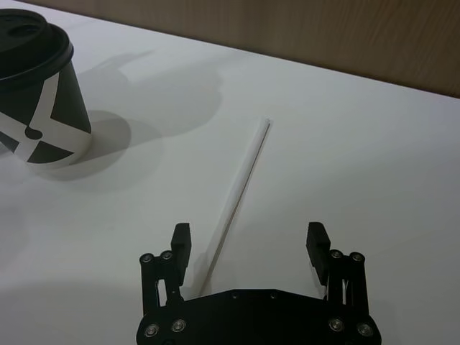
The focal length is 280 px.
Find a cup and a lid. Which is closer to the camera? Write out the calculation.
Cup: pixel (45, 126), depth ≈ 21.0 cm
Lid: pixel (36, 48), depth ≈ 18.2 cm
Compare the depths: 18.2 < 21.0
Closer to the camera: lid
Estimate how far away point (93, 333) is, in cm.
16.9
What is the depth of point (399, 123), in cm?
29.7
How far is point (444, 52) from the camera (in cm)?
29.4
